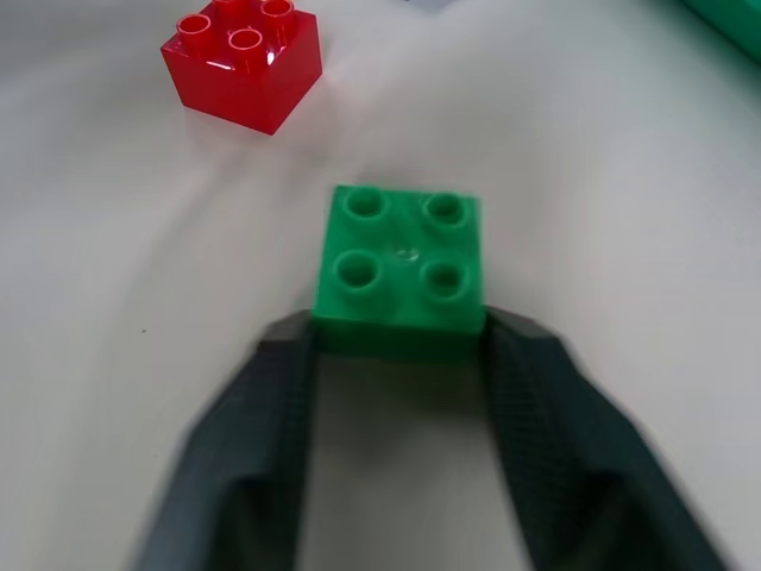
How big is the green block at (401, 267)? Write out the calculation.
Physical size ≈ 3.3 cm
Edge pixels: (395, 357), (408, 191)
Apparent size = √((408 - 395)² + (357 - 191)²) = 167 px
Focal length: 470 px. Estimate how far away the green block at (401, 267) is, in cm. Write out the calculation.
Depth = focal length × physical size / apparent size = 470 × 3.3 / 167 = 9.3 cm
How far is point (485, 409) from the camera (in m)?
0.089
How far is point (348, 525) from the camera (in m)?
0.078
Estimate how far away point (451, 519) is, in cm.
7.7
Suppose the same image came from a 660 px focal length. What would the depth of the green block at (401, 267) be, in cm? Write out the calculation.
Depth = focal length × physical size / apparent size = 660 × 3.3 / 167 = 13.0 cm
